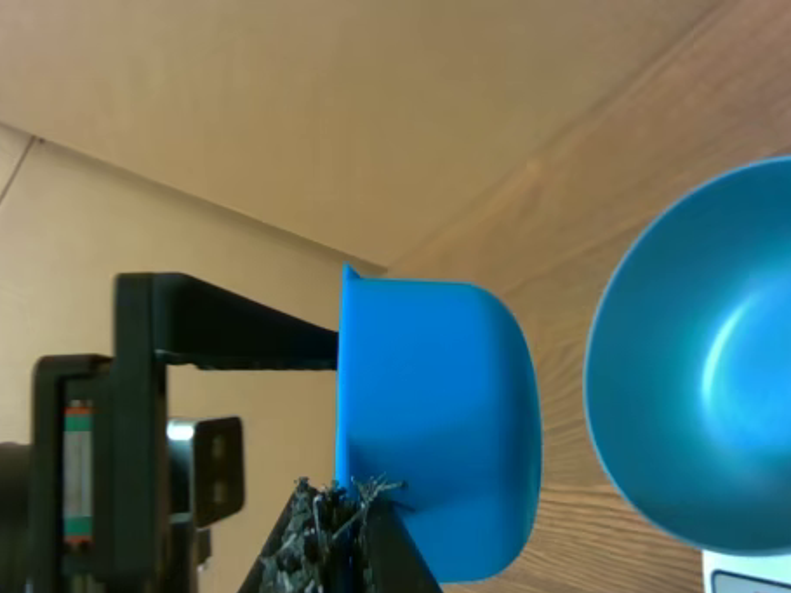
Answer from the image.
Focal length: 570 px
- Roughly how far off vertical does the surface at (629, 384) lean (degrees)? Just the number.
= 16
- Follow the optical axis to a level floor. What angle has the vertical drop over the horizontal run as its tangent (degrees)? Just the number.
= 19
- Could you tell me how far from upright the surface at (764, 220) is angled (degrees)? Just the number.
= 19
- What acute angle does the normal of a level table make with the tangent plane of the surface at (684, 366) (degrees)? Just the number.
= 35
